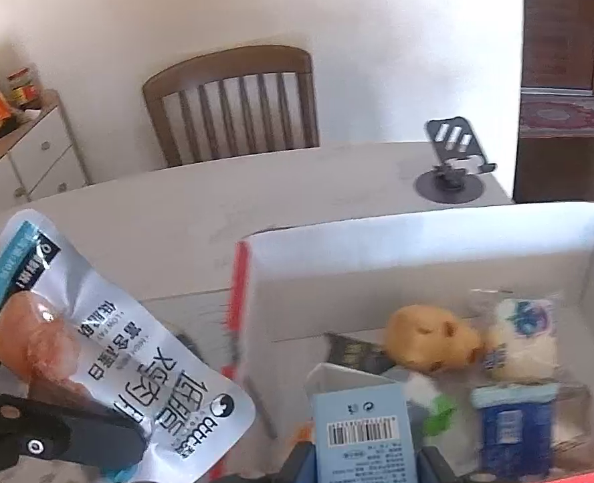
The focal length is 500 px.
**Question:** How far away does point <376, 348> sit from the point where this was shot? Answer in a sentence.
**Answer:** It's about 35.0 cm away.

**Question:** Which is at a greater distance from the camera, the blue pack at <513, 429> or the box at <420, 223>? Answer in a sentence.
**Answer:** The box is the more distant one.

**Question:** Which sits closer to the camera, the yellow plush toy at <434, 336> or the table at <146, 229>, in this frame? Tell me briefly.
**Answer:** the yellow plush toy

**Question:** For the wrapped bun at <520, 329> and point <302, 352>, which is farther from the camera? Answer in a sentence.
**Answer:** The more distant is point <302, 352>.

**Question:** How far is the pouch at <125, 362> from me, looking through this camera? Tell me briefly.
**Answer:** 15.1 cm.

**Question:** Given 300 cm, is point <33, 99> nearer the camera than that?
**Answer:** yes

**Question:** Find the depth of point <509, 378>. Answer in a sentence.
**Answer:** Point <509, 378> sits about 30.9 cm away.

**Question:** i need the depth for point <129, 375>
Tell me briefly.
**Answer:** Close to 15.1 cm.

